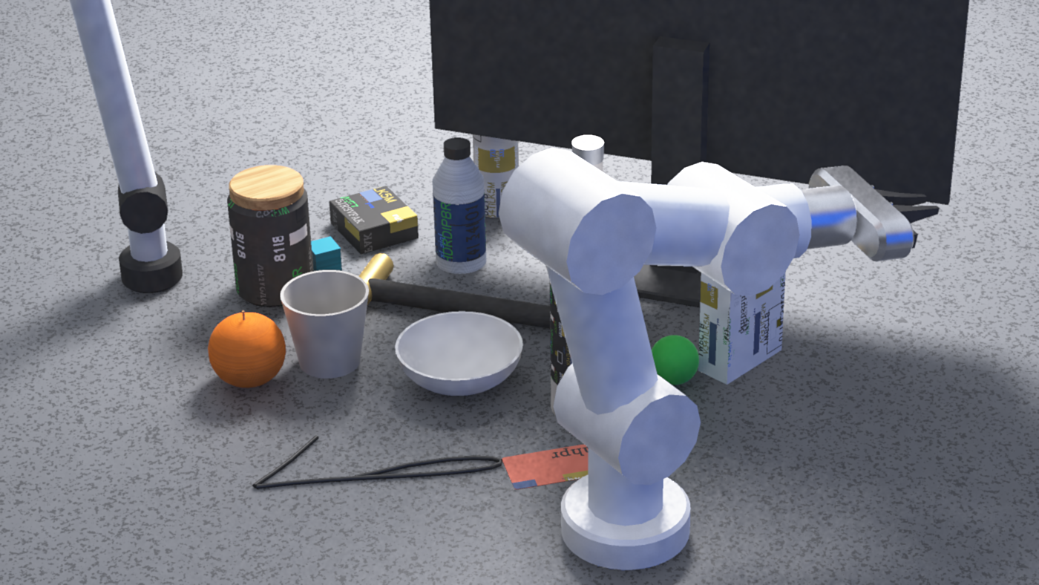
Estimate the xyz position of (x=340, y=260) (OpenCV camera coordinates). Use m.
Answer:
(-0.202, -0.036, 2.421)

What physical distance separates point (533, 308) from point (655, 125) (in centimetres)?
23.7

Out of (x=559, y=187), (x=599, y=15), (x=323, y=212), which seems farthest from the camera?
(x=323, y=212)

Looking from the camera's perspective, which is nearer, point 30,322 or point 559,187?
point 559,187

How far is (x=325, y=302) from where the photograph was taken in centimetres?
227.4

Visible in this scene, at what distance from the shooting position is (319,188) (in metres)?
2.60

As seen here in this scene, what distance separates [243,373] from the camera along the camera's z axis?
2.19 meters

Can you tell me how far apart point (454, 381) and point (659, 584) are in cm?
34.0

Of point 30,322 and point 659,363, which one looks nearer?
point 659,363

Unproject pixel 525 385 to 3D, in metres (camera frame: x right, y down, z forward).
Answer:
(0.007, 0.096, 2.223)

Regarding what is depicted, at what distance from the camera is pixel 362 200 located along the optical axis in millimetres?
2506

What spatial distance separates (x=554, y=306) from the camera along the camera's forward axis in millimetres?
2108

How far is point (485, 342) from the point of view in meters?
2.27

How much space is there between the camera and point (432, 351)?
2263mm

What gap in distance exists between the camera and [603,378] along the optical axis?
1.87 metres

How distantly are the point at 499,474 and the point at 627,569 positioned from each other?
0.19 meters

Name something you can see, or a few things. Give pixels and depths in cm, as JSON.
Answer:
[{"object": "jar", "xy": [269, 231], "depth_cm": 230.9}, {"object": "card", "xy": [547, 466], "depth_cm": 209.9}]

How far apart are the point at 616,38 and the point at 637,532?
0.61 metres
